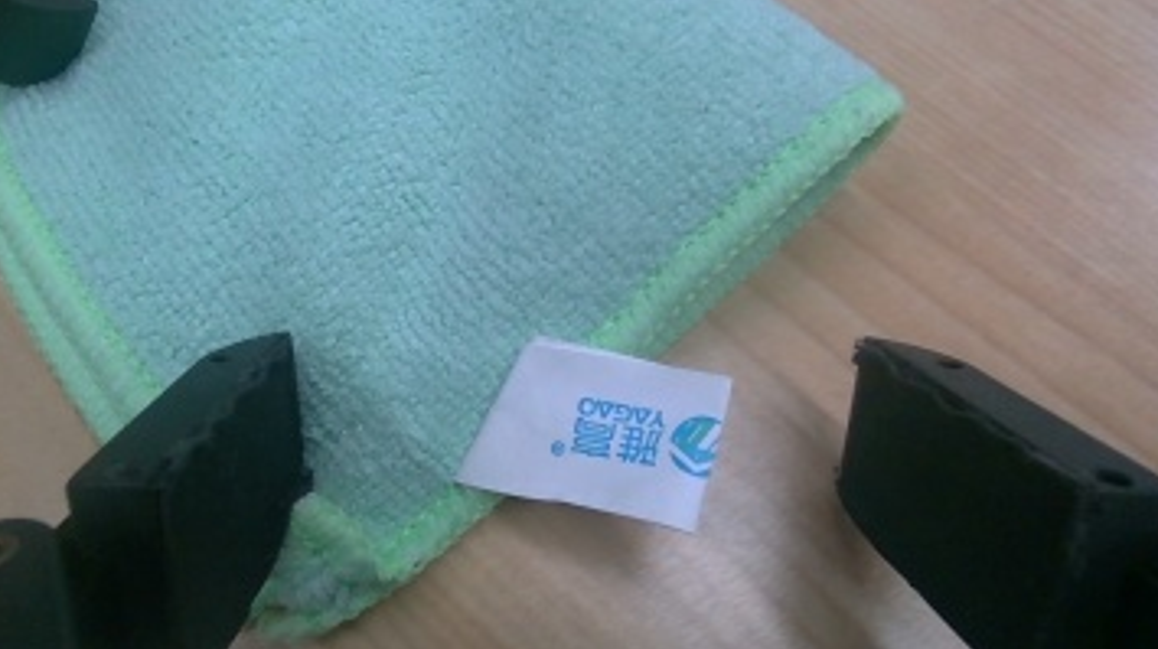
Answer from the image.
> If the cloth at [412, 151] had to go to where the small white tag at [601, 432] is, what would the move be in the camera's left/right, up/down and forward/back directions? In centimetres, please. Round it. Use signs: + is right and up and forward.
[+2, -4, -2]
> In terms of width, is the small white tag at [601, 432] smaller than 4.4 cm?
yes
